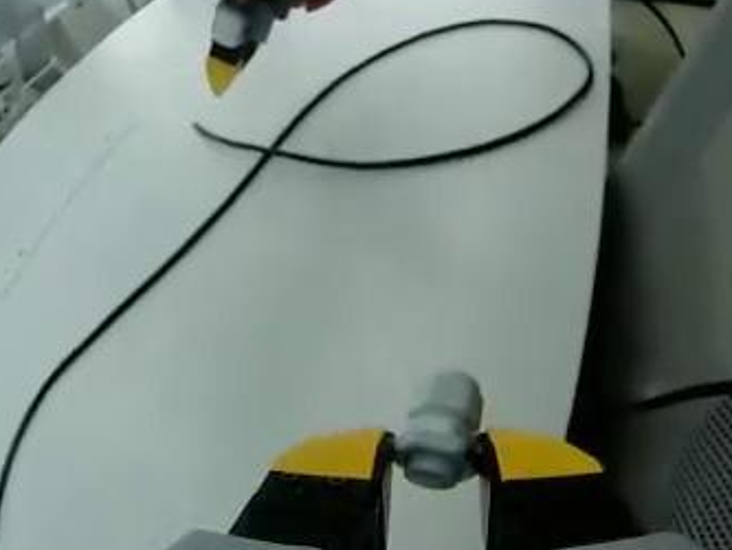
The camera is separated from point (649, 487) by 6.8 in.
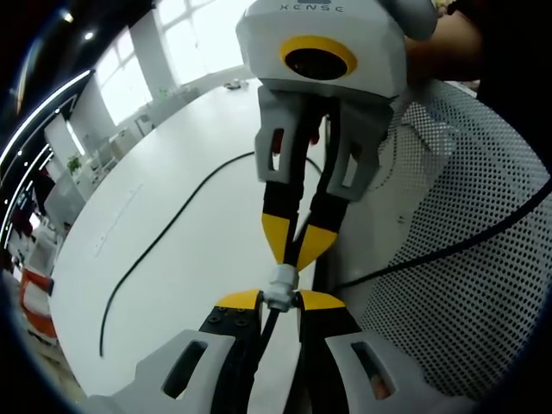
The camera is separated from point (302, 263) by 5.0 in.
